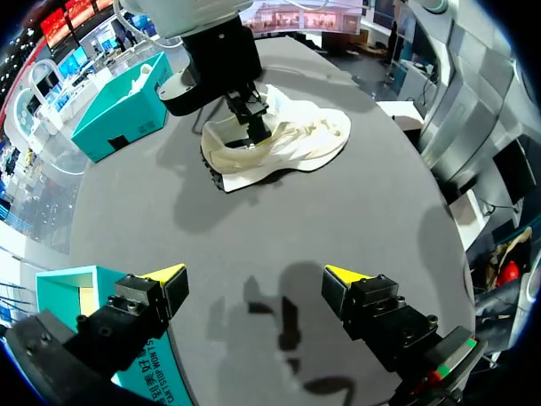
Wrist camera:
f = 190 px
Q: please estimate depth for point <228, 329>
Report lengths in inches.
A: It's about 9.1 inches away.
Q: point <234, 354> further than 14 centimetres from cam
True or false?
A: True.
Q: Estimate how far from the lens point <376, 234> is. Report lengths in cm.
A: 28.1 centimetres from the camera.
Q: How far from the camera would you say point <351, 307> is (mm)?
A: 75 millimetres, roughly.
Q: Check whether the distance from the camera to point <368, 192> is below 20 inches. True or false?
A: True.
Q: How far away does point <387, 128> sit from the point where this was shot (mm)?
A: Looks like 385 millimetres.
